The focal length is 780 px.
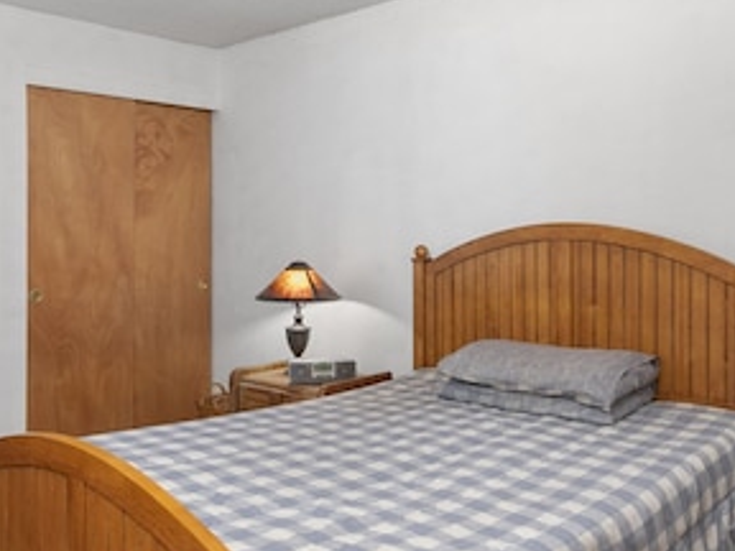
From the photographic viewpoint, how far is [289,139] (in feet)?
13.6

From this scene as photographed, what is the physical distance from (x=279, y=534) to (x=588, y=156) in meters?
2.03

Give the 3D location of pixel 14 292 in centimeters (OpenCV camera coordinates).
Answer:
(-171, 8, 371)

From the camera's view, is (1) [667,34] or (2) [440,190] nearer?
(1) [667,34]

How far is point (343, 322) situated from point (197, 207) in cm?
124

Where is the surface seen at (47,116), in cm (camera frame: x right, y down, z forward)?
(-160, -80, 380)

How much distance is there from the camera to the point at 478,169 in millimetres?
3346

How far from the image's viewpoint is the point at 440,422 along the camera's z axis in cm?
253

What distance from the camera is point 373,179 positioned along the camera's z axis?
148 inches

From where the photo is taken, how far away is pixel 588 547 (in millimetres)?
1615

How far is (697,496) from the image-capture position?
205 cm

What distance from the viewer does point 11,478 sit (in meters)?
1.82

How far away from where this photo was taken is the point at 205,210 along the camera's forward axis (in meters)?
4.58

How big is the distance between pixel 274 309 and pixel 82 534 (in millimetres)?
2687

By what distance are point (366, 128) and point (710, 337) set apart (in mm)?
1853

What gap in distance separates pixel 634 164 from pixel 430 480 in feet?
5.16

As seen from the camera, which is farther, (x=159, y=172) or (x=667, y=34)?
(x=159, y=172)

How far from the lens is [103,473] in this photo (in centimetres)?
151

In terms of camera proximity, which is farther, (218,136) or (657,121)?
(218,136)

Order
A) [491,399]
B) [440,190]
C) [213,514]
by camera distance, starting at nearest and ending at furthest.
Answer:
[213,514] < [491,399] < [440,190]

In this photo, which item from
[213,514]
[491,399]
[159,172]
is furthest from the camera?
[159,172]

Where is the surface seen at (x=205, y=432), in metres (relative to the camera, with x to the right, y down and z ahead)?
(-0.48, 0.46, 2.30)

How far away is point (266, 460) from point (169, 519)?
2.38 ft
